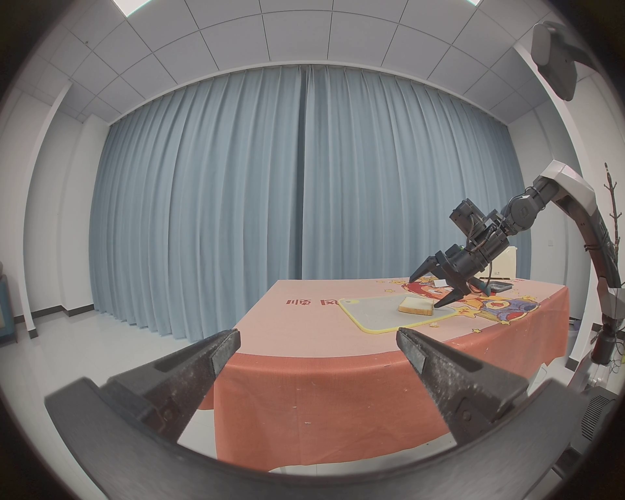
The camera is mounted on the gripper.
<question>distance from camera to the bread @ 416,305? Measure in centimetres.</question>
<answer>33.9 centimetres.</answer>
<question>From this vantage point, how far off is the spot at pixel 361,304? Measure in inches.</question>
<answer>16.4 inches.</answer>
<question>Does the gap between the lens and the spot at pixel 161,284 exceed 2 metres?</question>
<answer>No.</answer>
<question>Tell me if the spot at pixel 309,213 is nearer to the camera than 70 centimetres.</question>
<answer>No.</answer>
